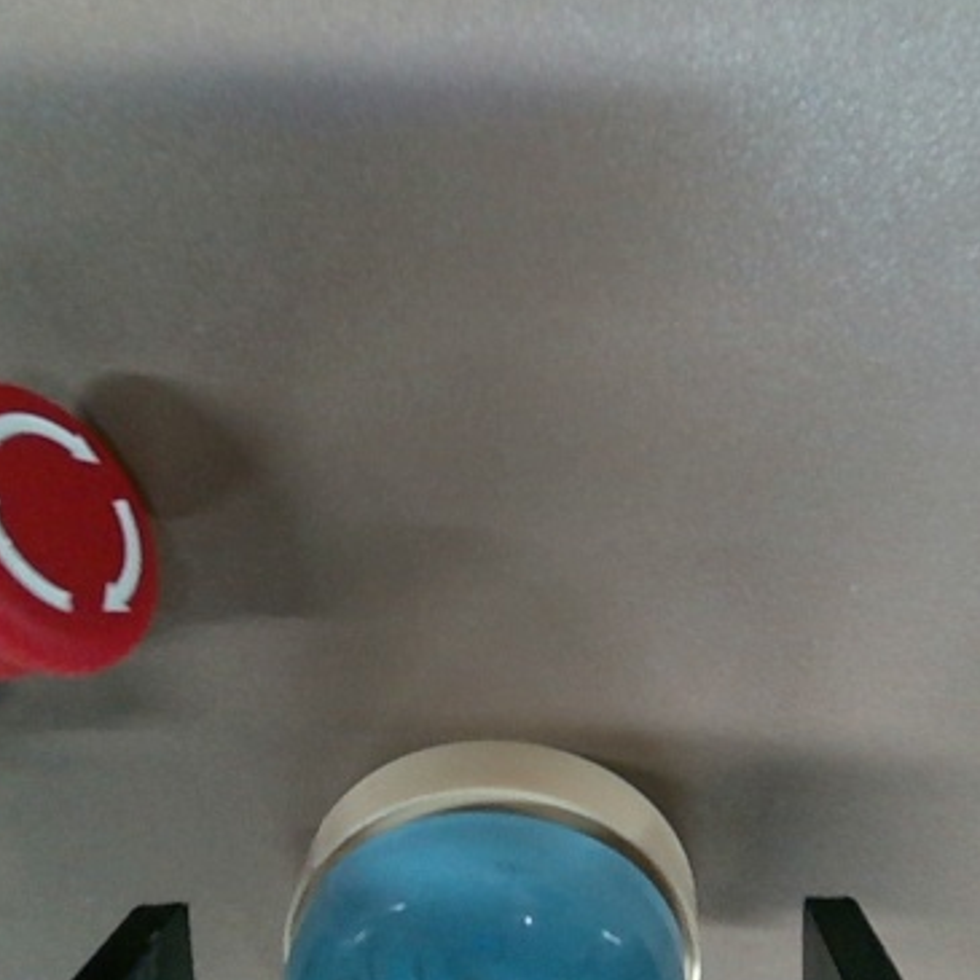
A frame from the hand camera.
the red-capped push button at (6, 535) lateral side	left
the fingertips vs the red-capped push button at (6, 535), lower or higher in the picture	lower
